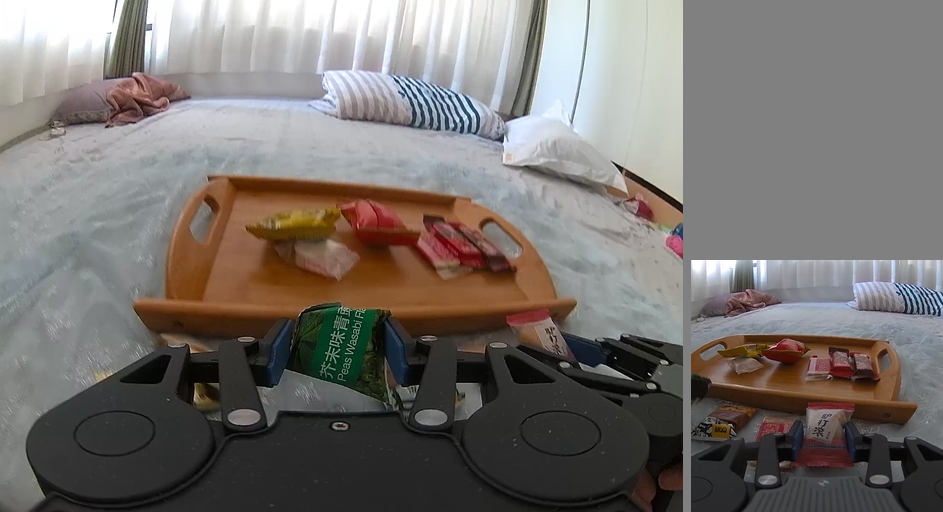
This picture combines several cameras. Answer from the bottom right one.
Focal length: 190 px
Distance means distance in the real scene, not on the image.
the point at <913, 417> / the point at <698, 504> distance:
210 millimetres
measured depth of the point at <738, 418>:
185 millimetres
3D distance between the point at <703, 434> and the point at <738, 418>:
42 millimetres
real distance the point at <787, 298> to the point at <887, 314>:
1092 millimetres
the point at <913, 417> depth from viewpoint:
194 millimetres
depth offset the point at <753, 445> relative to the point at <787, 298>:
-1628 millimetres
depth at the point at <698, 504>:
41 millimetres
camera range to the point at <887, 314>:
1009 millimetres
